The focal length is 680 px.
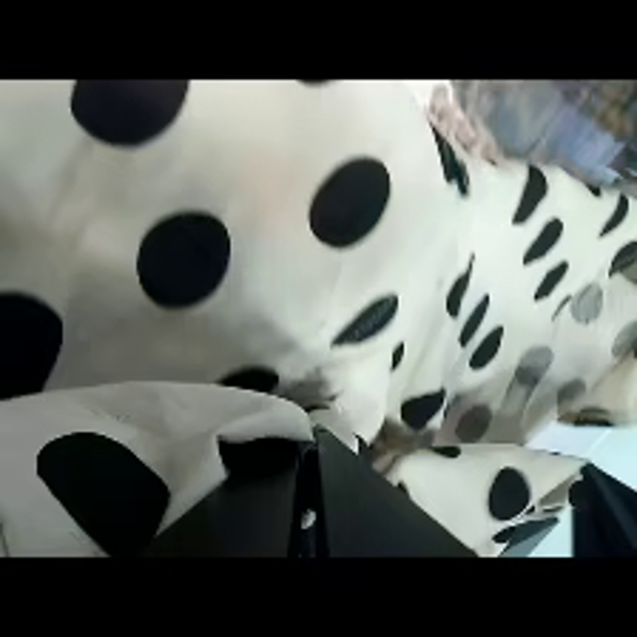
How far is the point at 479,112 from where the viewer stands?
265mm

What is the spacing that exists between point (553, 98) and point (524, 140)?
0.020 meters

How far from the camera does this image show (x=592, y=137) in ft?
1.119

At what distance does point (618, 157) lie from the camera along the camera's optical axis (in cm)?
37.4

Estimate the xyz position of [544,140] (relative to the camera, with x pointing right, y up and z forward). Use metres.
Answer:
(0.113, 0.087, 0.312)

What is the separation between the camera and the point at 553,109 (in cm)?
30.0

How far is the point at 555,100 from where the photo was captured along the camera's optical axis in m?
0.296

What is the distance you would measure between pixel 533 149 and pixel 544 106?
0.070ft

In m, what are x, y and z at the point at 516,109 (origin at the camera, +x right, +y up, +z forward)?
(0.090, 0.091, 0.280)

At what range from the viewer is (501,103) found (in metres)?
0.271

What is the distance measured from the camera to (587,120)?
0.326 m

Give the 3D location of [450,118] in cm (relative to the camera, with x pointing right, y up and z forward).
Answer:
(5.8, 8.0, 25.6)

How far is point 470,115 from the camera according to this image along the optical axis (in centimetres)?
26.2

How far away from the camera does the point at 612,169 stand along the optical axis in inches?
14.89
